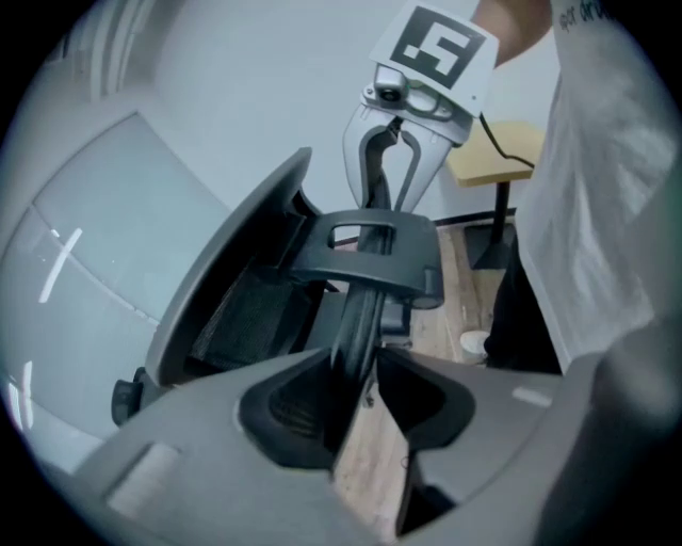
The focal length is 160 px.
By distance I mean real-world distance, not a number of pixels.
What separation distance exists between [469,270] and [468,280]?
0.271ft

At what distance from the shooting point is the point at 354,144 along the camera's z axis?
137 mm

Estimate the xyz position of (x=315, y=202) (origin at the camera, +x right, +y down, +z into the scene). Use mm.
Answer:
(-244, -590, 1277)

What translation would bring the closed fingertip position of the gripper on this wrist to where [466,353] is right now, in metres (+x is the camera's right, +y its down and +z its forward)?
(0.637, 0.381, 0.573)

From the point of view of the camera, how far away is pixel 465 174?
40.1 cm

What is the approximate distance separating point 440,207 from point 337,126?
909 mm

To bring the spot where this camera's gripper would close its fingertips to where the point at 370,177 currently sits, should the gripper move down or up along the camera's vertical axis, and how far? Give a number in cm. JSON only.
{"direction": "up", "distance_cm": 15.7}

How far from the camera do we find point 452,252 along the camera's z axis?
102.9 cm

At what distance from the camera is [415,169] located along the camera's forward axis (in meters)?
0.13

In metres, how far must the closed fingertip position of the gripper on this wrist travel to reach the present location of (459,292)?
1.04

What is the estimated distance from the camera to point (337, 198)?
121.2 centimetres

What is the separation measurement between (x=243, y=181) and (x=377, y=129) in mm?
1566

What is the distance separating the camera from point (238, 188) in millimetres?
1250

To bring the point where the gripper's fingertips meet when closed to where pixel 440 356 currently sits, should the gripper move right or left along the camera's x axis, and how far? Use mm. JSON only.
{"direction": "right", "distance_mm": 516}

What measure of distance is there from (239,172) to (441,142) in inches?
62.56

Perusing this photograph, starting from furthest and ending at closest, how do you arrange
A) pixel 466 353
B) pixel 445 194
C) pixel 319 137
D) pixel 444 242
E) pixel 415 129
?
1. pixel 444 242
2. pixel 445 194
3. pixel 319 137
4. pixel 466 353
5. pixel 415 129

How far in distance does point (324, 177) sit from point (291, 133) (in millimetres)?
379

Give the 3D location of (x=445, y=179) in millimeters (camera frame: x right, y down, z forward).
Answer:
(675, -620, 885)

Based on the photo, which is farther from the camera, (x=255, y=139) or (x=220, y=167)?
(x=220, y=167)

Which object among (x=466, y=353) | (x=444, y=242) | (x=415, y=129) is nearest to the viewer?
(x=415, y=129)

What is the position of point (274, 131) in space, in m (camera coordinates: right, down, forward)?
(-0.469, -0.936, 0.816)

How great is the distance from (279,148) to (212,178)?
2.292 ft

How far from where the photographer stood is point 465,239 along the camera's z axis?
40.15 inches

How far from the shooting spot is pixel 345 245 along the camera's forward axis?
170.8cm

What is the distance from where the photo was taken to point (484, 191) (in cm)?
85.1

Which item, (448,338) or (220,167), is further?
(220,167)
